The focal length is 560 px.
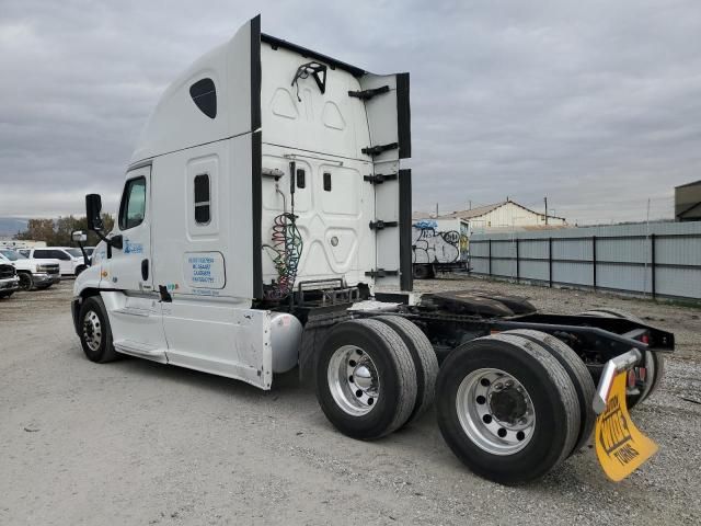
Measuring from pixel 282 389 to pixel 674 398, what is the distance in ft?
13.8

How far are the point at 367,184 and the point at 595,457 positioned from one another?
4.02m

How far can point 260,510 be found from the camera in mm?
3582

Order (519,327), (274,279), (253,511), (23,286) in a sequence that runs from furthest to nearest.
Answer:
(23,286)
(274,279)
(519,327)
(253,511)

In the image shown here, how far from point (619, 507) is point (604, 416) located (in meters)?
0.55

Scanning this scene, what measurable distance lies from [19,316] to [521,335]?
48.5ft

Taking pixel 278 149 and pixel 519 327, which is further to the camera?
pixel 278 149

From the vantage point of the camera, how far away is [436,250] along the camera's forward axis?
29672 mm

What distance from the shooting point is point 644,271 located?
17.0 metres

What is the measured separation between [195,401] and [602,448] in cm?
408

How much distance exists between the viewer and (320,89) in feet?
21.4

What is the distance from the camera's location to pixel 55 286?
87.5 ft

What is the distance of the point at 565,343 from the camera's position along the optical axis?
4352mm

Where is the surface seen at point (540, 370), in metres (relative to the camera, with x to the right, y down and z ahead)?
(1.23, 0.70, 3.63)

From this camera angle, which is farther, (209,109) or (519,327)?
(209,109)

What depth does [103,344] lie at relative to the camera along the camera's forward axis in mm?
7926

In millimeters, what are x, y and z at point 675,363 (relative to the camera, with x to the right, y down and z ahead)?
(4442, 1371, 7695)

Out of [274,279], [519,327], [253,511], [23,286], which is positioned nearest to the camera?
[253,511]

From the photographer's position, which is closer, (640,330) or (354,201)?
(640,330)

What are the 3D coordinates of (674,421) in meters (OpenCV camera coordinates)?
(2.95, 1.44, 5.12)

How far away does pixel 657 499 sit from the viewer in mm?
3646

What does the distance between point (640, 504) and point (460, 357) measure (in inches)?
56.5

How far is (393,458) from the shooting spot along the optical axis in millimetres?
4422
